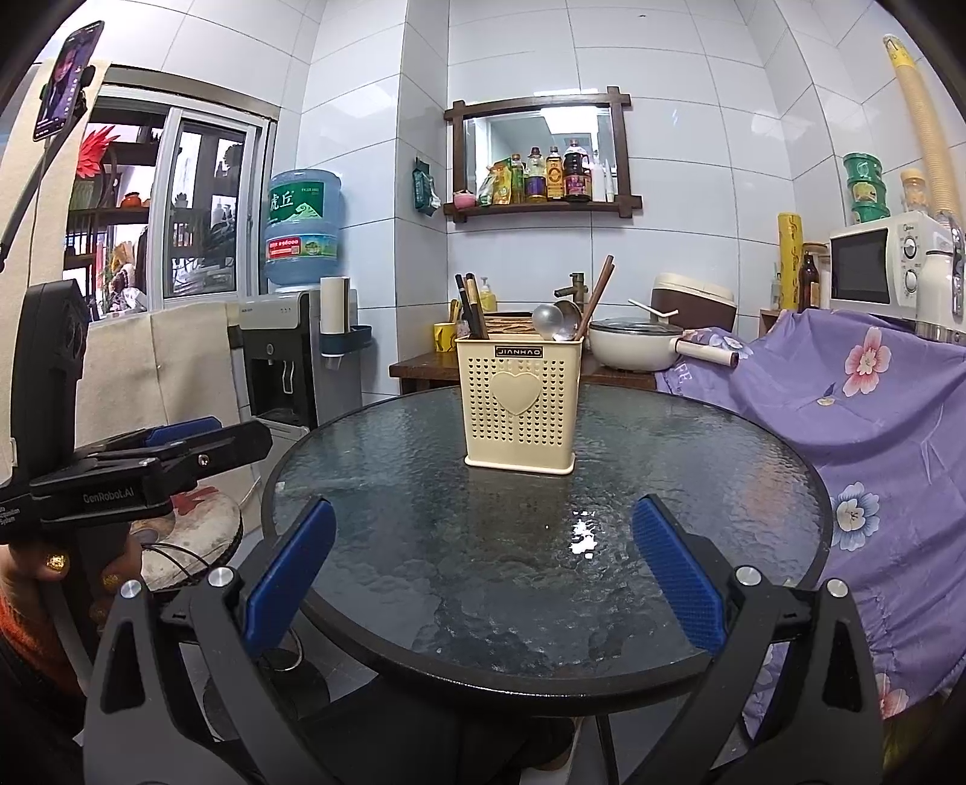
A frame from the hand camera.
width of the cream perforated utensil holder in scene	5.3 inches
